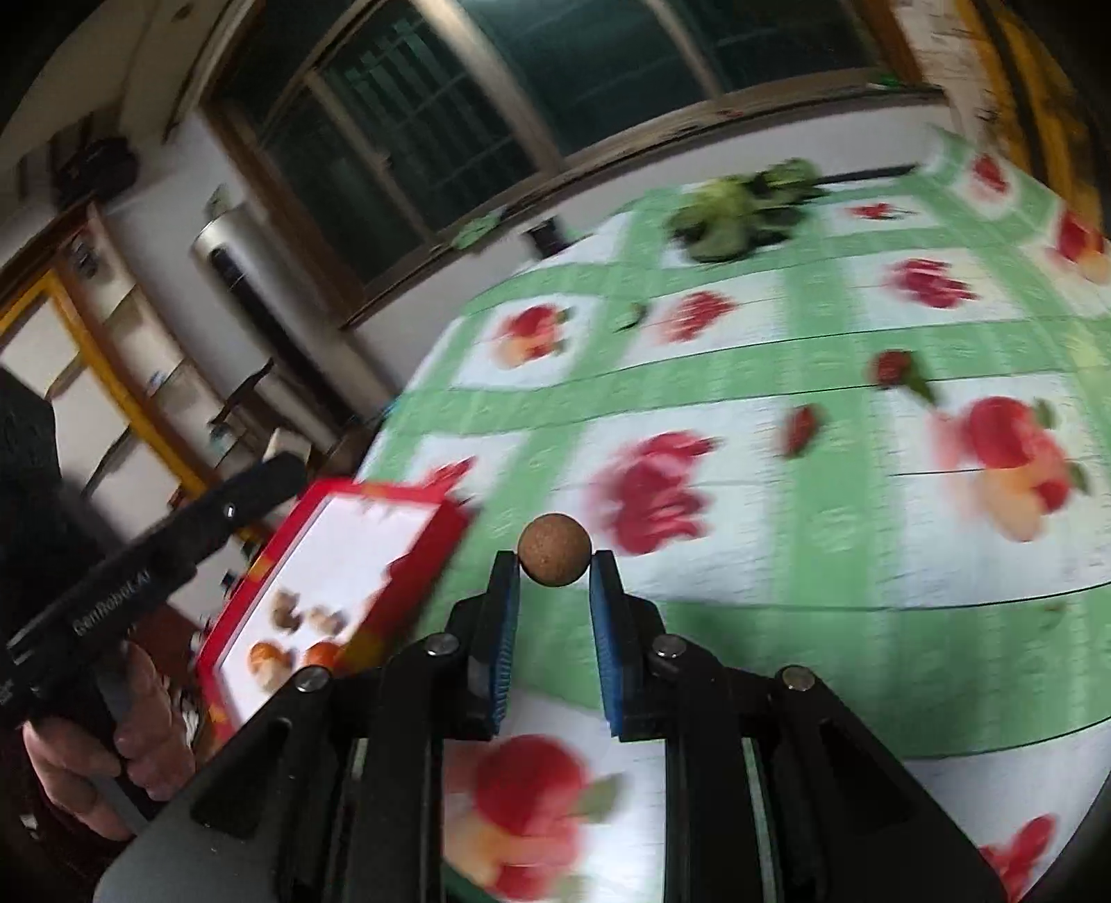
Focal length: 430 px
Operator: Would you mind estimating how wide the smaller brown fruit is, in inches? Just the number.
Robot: 0.8
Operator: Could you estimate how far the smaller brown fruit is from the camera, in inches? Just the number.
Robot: 4.7
